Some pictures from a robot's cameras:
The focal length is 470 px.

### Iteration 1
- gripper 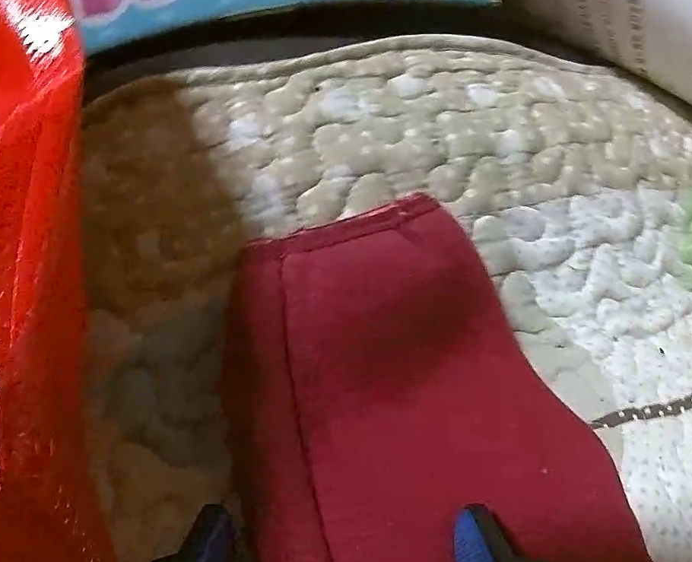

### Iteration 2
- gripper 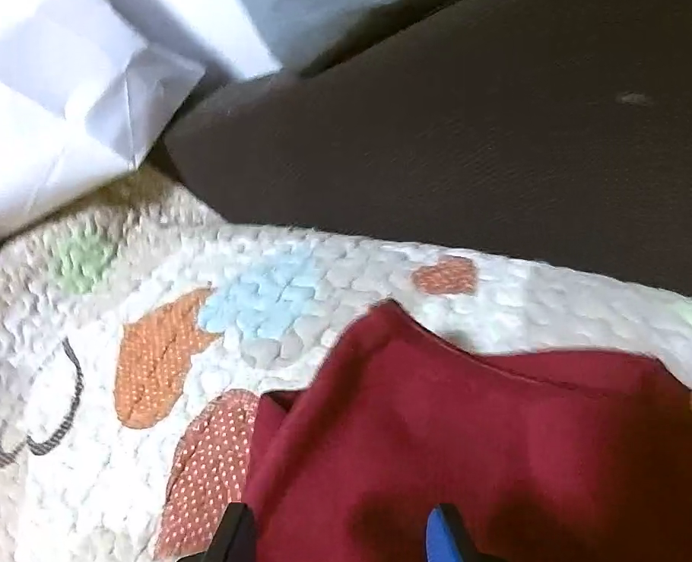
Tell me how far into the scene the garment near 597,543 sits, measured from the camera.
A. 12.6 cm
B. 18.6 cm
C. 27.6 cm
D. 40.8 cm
A
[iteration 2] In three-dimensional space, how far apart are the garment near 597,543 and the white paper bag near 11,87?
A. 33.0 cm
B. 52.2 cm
B
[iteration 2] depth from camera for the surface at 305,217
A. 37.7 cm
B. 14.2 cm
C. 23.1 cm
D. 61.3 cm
A
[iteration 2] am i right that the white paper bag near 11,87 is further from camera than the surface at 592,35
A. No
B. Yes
B
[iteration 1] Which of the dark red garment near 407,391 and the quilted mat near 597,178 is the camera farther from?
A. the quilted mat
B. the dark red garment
A
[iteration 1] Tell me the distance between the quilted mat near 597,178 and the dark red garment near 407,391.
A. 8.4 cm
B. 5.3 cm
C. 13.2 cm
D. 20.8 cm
C
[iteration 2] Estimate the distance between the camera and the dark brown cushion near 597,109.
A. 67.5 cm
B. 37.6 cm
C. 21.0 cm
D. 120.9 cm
C
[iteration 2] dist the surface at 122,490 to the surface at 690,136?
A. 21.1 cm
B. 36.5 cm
B
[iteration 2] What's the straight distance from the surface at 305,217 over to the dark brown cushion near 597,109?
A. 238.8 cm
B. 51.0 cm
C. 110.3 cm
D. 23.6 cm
D
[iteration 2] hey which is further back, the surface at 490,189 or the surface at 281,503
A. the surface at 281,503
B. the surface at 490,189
B
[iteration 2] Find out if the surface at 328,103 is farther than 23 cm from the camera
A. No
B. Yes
B
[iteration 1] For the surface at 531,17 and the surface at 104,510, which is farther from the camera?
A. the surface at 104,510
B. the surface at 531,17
B
